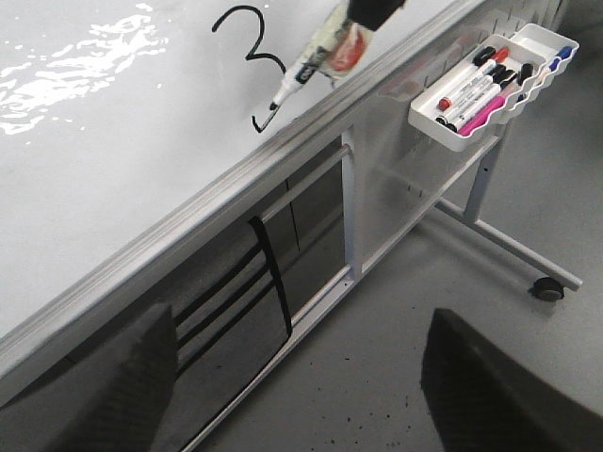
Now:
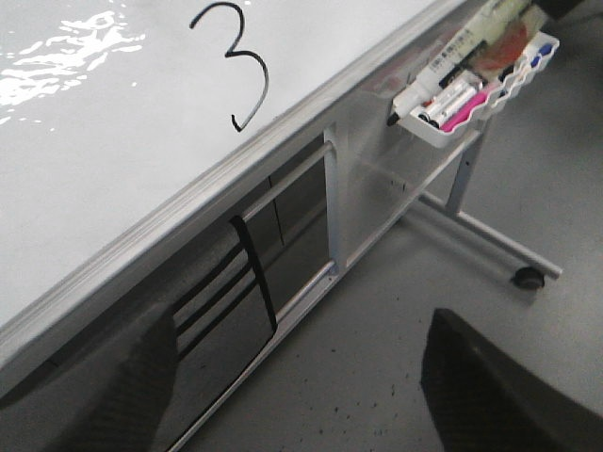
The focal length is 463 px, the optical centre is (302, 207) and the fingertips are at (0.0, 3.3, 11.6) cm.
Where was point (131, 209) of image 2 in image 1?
[154, 207]
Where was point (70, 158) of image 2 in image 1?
[98, 156]
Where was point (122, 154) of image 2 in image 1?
[147, 153]
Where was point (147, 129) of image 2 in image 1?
[171, 129]
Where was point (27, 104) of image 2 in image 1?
[59, 104]
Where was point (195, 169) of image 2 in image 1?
[217, 168]
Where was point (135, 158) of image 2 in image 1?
[159, 157]
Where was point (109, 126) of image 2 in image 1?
[135, 126]
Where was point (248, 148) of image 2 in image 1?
[268, 148]
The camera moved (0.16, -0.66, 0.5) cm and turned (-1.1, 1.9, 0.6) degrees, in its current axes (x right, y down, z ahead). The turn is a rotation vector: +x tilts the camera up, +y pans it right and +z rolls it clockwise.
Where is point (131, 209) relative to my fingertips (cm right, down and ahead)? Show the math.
Match in image 1: (154, 207)
Lens distortion: small
Without the rotation = (154, 207) rotated by (1.1, -1.9, -0.6) degrees = (137, 200)
Disparity in y = 200 − 209 = -9 px, too small to triangulate
Depth ≈ 30.6 cm
Right of the camera = (x − centre x) × depth ÷ focal length = (131 − 302) × 30.6 ÷ 463 = -11.3 cm
Down from the camera = (y − centre y) × depth ÷ focal length = (209 − 207) × 30.6 ÷ 463 = 0.1 cm
From the fingertips = (right, down, depth) − fingertips = (-11.3, 0.1, 30.6) − (0.0, 3.3, 11.6) = (-11.3, -3.2, 19.0) cm
If I closed now, would that point be between the fingertips? no
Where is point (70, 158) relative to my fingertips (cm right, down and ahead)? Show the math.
Match in image 1: (98, 156)
Lens distortion: small
Without the rotation = (98, 156) rotated by (1.1, -1.9, -0.6) degrees = (78, 148)
Disparity in y = 148 − 158 = -10 px
Pixels from centre = 148 − 207 = -59 px
Depth = (focal length × move down − pixels from centre × move ahead) ÷ disparity = (463 × (-0.66) − (-59) × 0.5) ÷ (-10) = (-305.58 − (-29.5)) ÷ (-10) = -276.08 ÷ (-10) = 27.6 cm
Right of the camera = (x − centre x) × depth ÷ focal length = (70 − 302) × 27.6 ÷ 463 = -13.8 cm
Down from the camera = (y − centre y) × depth ÷ focal length = (158 − 207) × 27.6 ÷ 463 = -2.9 cm
From the fingertips = (right, down, depth) − fingertips = (-13.8, -2.9, 27.6) − (0.0, 3.3, 11.6) = (-13.8, -6.2, 16.0) cm
If I closed now, would that point be between the fingertips? no
